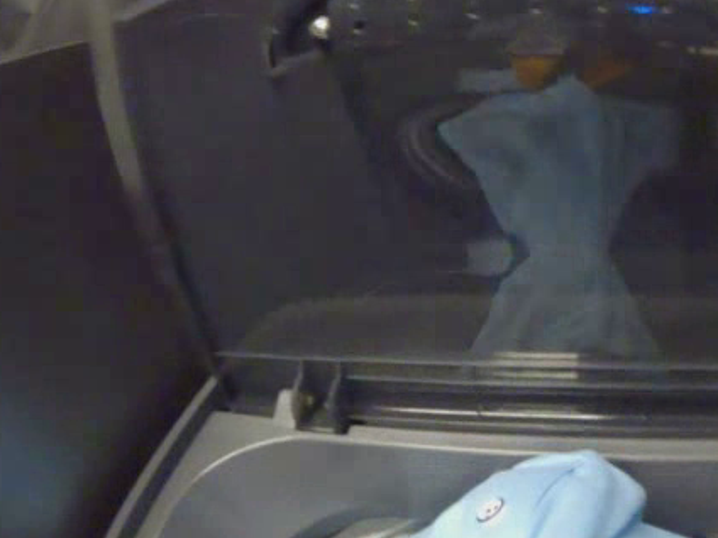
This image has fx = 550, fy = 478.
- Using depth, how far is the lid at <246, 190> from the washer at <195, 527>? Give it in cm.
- Approx. 17.1 centimeters.
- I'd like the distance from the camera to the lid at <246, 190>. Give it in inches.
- Approx. 9.6 inches.
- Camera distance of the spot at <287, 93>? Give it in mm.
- Approx. 211 millimeters.
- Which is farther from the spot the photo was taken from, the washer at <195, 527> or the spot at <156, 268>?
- The spot at <156, 268>.
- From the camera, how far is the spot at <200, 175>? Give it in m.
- Approx. 0.248 meters.
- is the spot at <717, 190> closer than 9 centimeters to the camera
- Nope.
